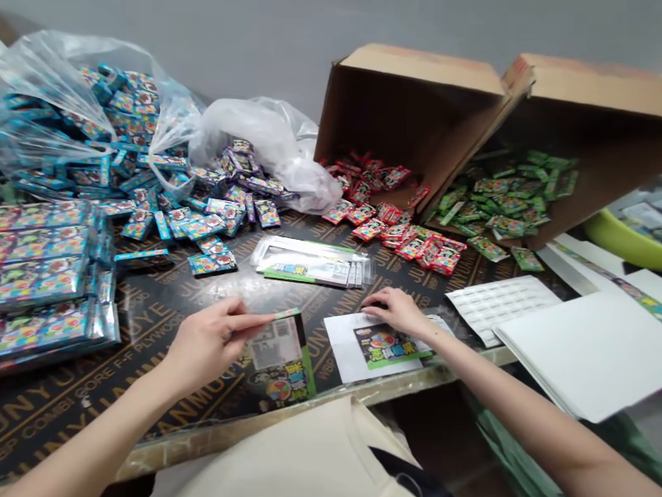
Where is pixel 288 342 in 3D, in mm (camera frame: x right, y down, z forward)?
(-54, 157, 318)

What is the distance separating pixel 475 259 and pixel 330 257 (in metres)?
0.372

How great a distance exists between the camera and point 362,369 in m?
0.416

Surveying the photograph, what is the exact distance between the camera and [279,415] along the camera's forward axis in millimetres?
328

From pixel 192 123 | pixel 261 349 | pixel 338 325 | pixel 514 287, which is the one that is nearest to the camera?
pixel 261 349

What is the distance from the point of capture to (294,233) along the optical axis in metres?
0.622

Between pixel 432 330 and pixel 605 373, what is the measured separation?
31.1 centimetres

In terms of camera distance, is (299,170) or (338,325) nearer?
(338,325)

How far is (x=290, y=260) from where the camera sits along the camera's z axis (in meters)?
0.538

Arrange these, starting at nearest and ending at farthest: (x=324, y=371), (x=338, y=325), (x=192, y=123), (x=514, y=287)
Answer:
(x=324, y=371) → (x=338, y=325) → (x=192, y=123) → (x=514, y=287)

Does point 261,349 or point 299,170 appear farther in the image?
point 299,170

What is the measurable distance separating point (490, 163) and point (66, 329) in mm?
980

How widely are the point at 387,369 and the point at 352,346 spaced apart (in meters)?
0.072

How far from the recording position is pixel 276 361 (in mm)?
318

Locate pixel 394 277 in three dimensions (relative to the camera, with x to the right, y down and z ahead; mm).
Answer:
(138, 84, 575)

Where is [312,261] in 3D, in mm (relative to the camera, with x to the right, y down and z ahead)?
(-40, 39, 547)

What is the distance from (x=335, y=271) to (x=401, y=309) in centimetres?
17.4

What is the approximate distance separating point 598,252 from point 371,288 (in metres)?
0.626

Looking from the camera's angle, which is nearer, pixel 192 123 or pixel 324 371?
pixel 324 371

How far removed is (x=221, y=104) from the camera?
0.541m

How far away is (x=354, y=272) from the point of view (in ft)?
1.803

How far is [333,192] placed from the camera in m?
0.622

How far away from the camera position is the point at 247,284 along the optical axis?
49.3 cm
